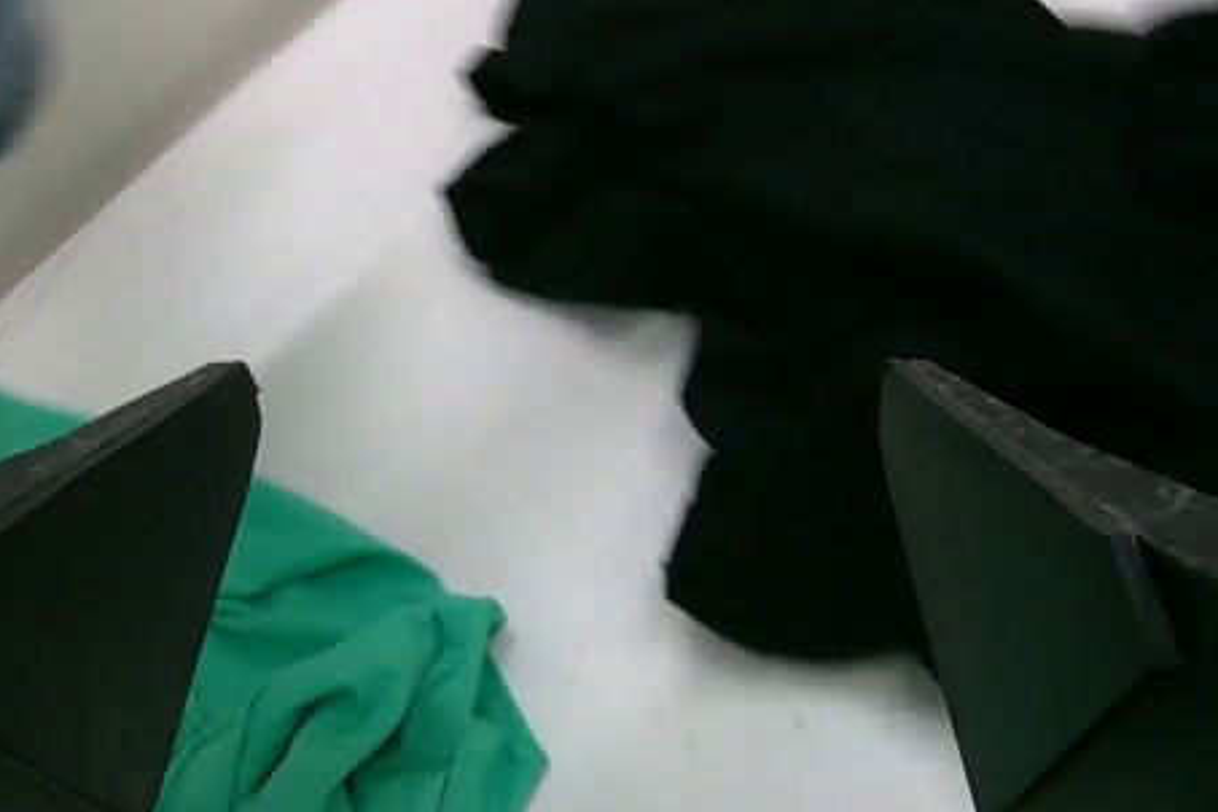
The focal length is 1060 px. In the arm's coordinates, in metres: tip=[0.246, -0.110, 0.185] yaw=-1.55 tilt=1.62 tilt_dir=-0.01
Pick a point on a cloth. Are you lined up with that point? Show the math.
Cloth: at (842, 149)
Spot straight below the gripper: (867, 746)
Offset right in the image ≈ 0.036 m (measured in the arm's xy plane; from this camera angle, the point appears left of the landing spot)
Offset up in the image ≈ 0.140 m
Image right, in the arm's axes = (cos(yaw), sin(yaw)) = (cos(-1.55), sin(-1.55)) = (0.021, -1.000)
Image up, in the arm's axes = (-sin(yaw), cos(yaw)) = (1.000, 0.021)
Move = offset right · image right + offset up · image up = 0.036 · (0.021, -1.000) + 0.140 · (1.000, 0.021) = (0.141, -0.033) m
Goal = tip + move = (0.246, -0.110) + (0.141, -0.033) = (0.387, -0.143) m
Distance to move = √(0.141² + (-0.033)²) = 0.145 m
Lined up (within 0.02 m)? 0.145 ≥ 0.02, so no
